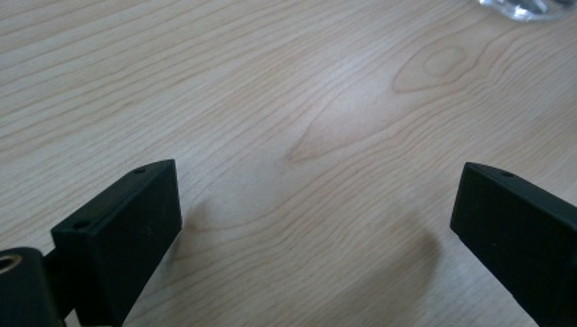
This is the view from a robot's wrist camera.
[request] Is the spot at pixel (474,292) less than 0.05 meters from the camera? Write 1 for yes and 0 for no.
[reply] 0
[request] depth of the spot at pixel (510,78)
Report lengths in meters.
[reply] About 0.134 meters
